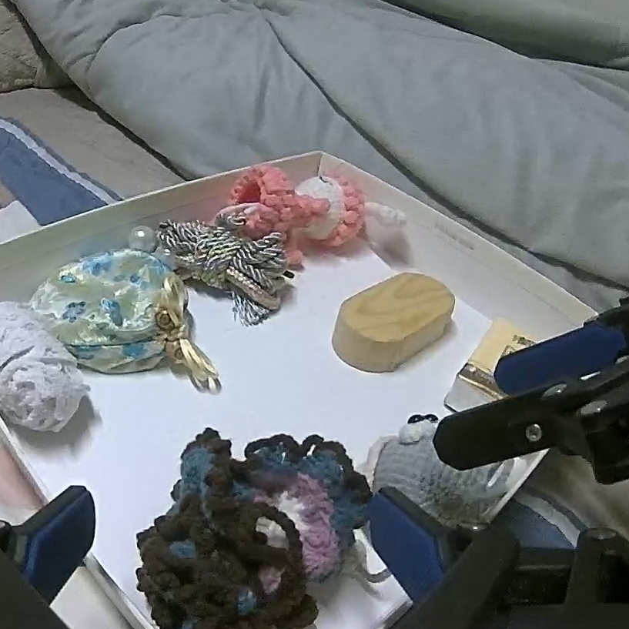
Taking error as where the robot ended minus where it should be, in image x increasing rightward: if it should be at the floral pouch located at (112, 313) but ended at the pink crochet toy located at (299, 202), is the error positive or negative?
positive
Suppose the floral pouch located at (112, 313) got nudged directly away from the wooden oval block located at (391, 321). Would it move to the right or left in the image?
left
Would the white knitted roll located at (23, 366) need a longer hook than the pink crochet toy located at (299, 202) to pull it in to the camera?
no
